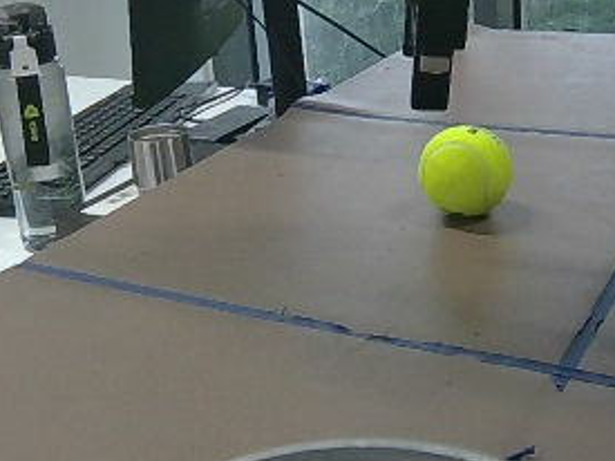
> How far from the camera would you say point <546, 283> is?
It's roughly 659 millimeters from the lens.
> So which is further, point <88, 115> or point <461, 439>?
That's point <88, 115>.
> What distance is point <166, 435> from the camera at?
Close to 536 millimeters.
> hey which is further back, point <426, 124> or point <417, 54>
The farther one is point <426, 124>.
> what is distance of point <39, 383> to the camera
Maybe 595 millimeters.
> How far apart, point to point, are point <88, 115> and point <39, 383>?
It's about 872 millimeters.
